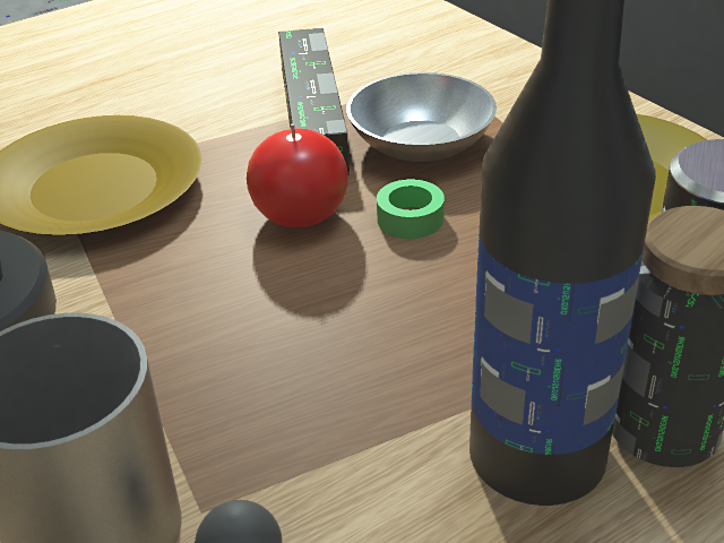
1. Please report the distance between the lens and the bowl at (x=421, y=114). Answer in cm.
~85.6cm
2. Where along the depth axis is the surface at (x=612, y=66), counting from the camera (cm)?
~40.8cm
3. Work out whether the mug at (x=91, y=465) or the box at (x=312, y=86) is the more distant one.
the box
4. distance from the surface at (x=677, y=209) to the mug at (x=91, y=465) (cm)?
~30.7cm
